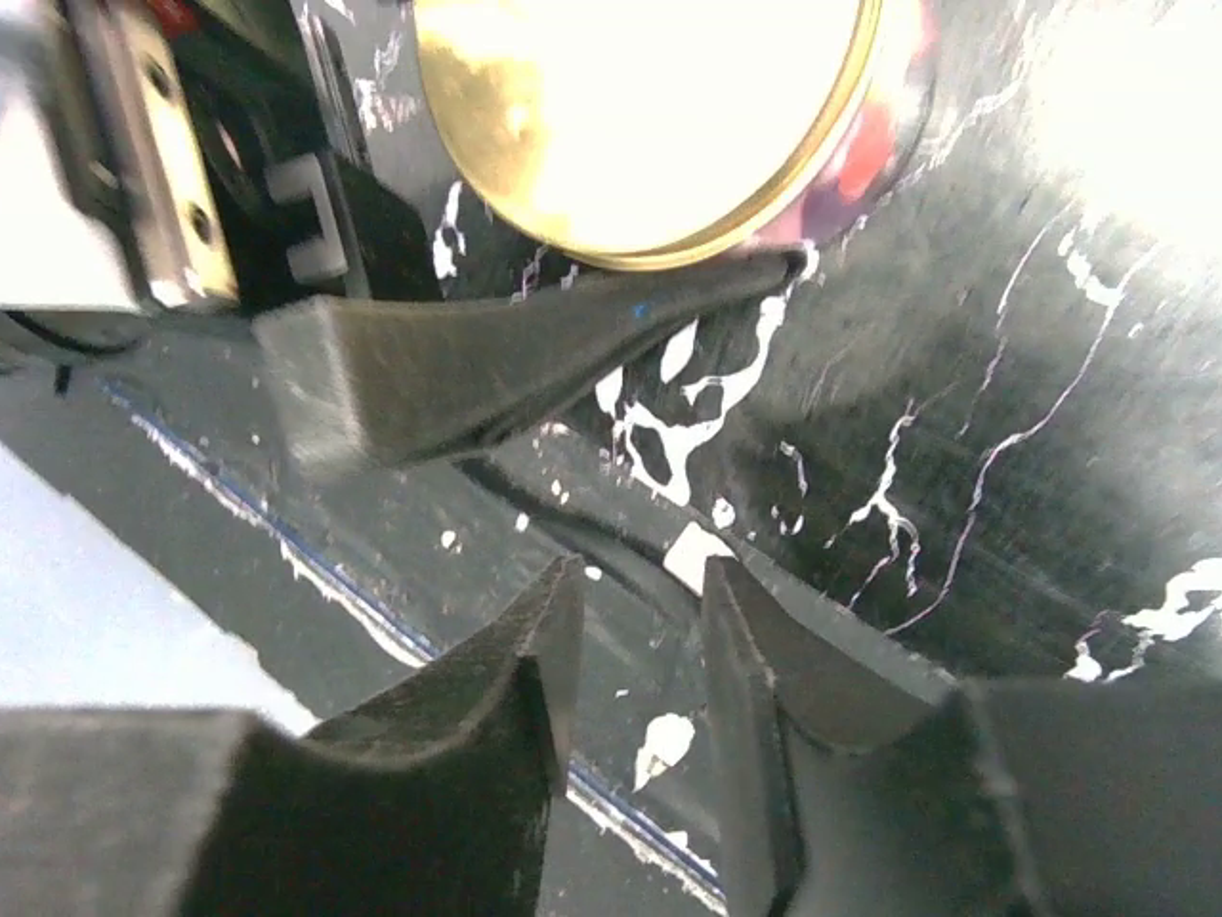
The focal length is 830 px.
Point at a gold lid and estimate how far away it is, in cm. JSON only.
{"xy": [642, 119], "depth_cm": 13.1}
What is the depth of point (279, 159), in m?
0.15
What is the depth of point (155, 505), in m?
0.32
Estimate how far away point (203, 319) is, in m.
0.12
